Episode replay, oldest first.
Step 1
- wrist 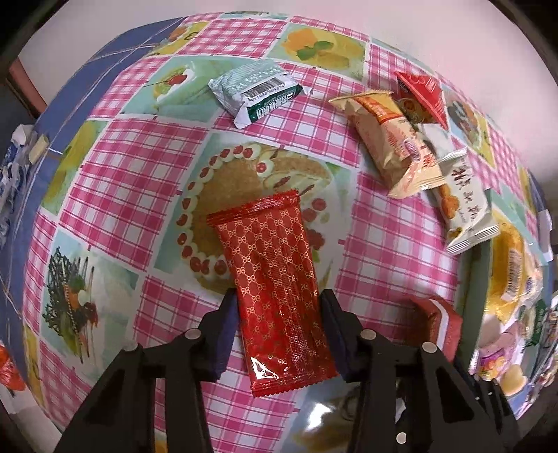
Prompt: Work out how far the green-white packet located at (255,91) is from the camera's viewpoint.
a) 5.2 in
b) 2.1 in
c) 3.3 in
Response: a) 5.2 in

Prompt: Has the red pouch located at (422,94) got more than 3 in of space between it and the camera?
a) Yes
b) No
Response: a) Yes

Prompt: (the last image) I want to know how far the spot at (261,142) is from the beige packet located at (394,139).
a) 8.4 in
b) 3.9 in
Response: b) 3.9 in

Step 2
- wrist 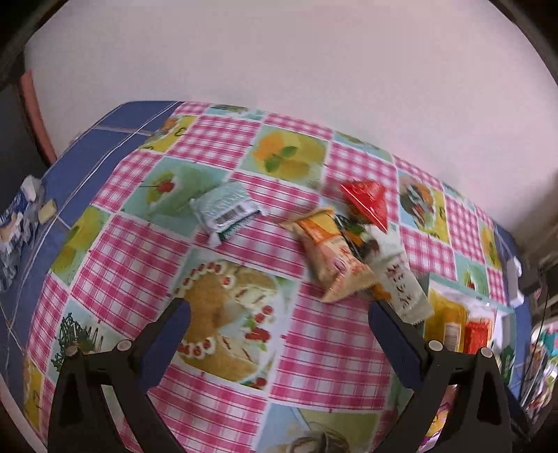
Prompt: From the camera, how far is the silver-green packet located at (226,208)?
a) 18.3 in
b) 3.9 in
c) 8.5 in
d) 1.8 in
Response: c) 8.5 in

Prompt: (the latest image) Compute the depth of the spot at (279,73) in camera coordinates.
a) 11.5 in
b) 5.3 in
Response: a) 11.5 in

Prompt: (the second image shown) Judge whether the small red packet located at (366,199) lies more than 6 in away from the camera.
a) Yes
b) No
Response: a) Yes

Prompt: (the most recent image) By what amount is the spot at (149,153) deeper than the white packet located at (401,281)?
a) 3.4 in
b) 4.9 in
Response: a) 3.4 in

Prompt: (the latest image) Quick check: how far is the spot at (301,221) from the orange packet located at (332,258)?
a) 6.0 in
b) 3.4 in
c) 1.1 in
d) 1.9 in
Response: d) 1.9 in

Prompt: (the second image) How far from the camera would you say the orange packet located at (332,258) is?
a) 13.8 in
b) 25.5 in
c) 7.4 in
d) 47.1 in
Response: c) 7.4 in

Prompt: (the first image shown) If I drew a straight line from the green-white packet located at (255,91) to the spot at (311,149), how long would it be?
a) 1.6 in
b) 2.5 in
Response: b) 2.5 in

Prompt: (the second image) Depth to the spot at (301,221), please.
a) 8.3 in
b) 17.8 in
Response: a) 8.3 in

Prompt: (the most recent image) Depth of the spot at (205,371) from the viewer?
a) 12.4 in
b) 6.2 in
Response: b) 6.2 in

